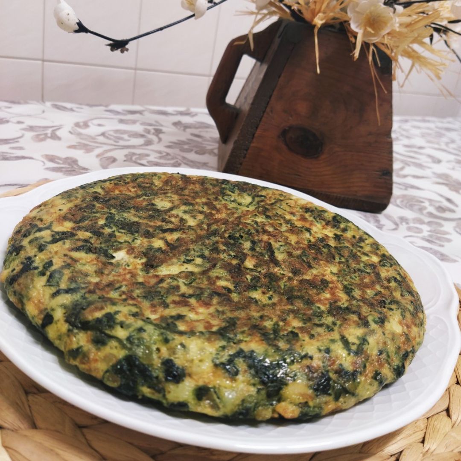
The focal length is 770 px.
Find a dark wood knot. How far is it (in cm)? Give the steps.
Position in the image: (302, 141)
Edge pixels: (282, 130), (321, 151)
Size in pixels = √((321 - 282)² + (151 - 130)²) = 44 px
Physical size ≈ 3.0 cm
Distance from the camera = focal length × physical size / size in pixels = 770 × 3.0 / 44 = 52.5 cm
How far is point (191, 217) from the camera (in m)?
0.399
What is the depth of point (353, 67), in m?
0.501
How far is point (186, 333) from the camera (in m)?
0.334
